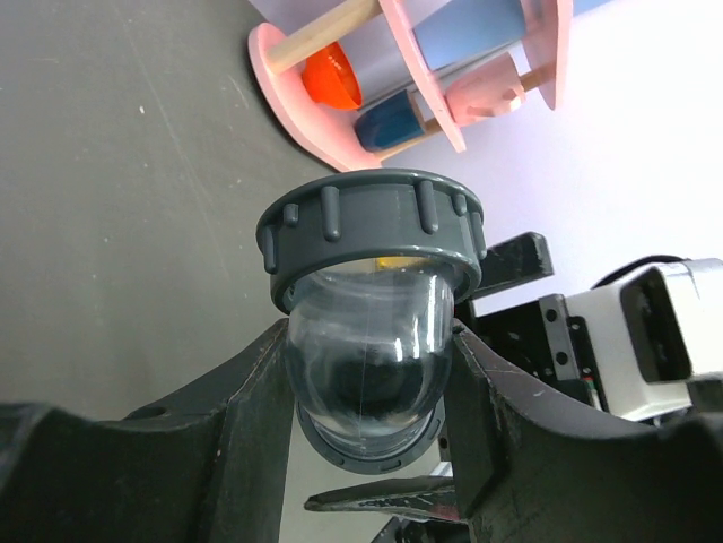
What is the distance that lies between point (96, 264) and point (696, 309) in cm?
30.2

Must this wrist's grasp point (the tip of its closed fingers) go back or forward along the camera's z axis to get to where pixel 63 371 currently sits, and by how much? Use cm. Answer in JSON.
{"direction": "forward", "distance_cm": 7.8}

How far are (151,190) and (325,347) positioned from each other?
0.273m

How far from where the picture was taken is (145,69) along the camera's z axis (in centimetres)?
36.7

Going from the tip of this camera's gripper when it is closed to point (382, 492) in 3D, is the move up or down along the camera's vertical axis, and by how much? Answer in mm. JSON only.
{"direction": "down", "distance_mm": 80}

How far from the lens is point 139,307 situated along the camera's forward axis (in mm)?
284

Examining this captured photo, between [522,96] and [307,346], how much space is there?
66.0 centimetres

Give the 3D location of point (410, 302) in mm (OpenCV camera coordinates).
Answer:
(11, 8, 116)

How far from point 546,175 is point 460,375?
79.2cm

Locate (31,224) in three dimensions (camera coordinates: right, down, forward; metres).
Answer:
(-0.183, -0.026, 0.237)

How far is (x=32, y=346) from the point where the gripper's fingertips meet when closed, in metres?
0.182

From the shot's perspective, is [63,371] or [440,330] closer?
[440,330]

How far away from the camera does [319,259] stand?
0.104 metres

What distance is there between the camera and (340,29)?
0.502m

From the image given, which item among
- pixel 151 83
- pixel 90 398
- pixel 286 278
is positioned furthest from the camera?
pixel 151 83

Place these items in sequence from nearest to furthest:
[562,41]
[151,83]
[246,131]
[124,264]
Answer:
1. [124,264]
2. [151,83]
3. [246,131]
4. [562,41]

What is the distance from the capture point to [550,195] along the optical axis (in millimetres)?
813

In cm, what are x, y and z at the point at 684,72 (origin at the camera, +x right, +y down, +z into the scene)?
(54.1, -34.0, 74.6)

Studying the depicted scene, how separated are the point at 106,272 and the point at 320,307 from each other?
0.700 feet

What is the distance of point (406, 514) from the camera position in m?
0.192

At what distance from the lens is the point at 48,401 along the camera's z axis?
21.5 centimetres

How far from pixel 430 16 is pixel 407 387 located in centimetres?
58.8

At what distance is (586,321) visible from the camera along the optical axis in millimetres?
204

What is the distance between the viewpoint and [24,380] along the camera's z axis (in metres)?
0.209

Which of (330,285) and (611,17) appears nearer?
(330,285)

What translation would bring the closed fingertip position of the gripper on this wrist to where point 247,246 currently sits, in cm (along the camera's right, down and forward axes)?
(-11.4, -4.4, 26.9)

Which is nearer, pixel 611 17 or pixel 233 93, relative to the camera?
pixel 233 93
